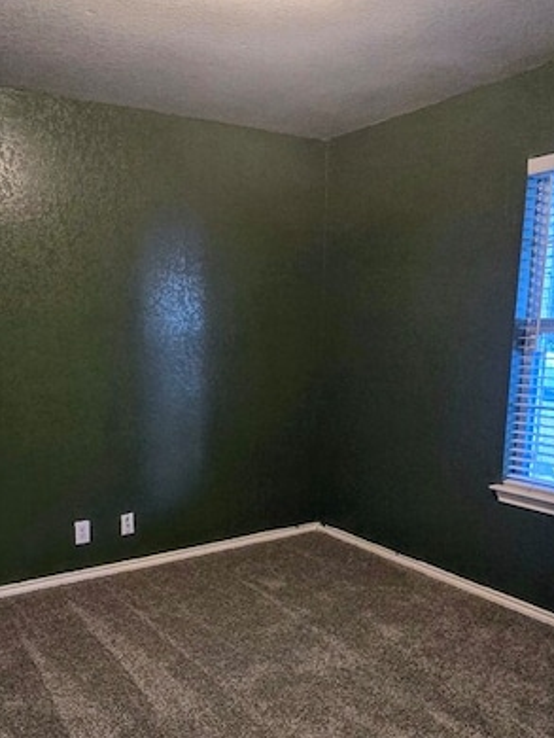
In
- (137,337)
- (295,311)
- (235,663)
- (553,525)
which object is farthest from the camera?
(295,311)

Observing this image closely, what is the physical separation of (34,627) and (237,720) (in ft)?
3.77

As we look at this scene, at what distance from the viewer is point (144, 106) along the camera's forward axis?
11.4 feet

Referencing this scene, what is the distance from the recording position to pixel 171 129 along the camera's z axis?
3585 mm

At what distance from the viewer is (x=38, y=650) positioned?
2.50 metres

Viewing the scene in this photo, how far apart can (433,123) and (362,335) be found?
1140 mm

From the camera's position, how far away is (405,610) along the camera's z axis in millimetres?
2991

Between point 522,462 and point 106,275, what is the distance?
2.26m

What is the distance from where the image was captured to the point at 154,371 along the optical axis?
354 cm

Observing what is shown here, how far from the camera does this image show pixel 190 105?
3453mm

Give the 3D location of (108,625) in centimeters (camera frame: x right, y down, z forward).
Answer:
(-77, 118, 274)

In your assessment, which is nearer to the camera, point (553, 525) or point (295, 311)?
point (553, 525)

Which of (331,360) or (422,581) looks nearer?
(422,581)

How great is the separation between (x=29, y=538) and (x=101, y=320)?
119 cm

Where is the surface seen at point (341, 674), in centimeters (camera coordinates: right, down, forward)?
(24, 120, 240)

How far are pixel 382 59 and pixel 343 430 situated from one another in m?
2.00

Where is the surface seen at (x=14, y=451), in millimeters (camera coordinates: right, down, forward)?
(-1335, 429, 3105)

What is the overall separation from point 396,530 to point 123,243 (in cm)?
219

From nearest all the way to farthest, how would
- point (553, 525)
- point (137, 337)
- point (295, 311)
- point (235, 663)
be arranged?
point (235, 663) → point (553, 525) → point (137, 337) → point (295, 311)

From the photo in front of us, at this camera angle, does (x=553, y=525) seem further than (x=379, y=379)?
No

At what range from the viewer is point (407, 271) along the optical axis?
3.66 m

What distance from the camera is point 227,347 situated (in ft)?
12.5

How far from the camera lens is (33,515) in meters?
3.15
